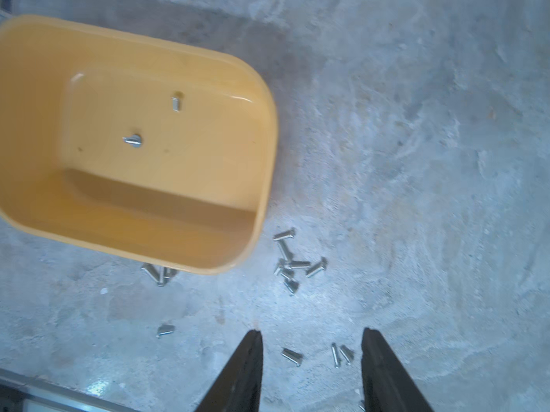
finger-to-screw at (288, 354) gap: 9 inches
